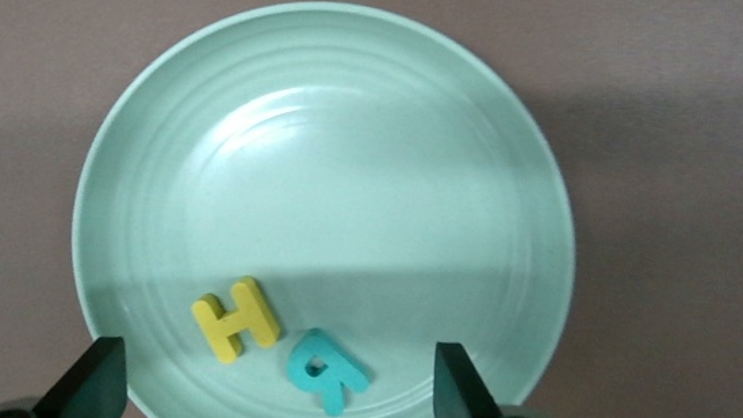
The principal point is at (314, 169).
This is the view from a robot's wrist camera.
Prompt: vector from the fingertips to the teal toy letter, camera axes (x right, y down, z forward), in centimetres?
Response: (1.5, 2.5, 6.7)

